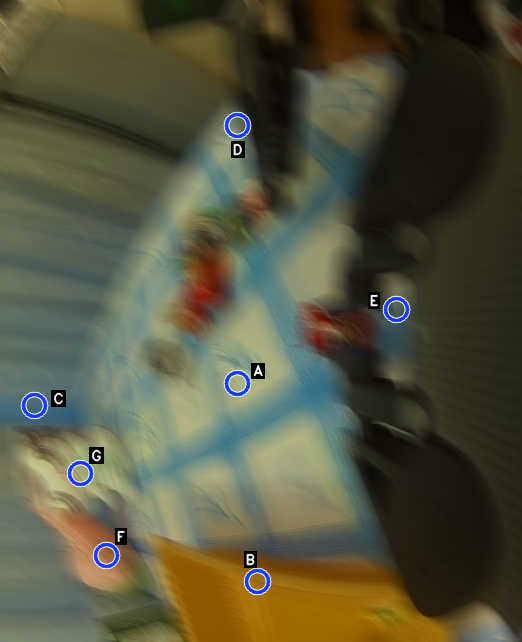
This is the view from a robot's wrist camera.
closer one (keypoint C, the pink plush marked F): pink plush marked F
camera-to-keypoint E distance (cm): 16.7
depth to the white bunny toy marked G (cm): 37.5
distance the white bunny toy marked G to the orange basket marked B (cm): 37.2
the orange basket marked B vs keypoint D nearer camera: orange basket marked B
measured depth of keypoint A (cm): 26.3
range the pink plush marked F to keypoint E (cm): 55.1
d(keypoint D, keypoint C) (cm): 77.9
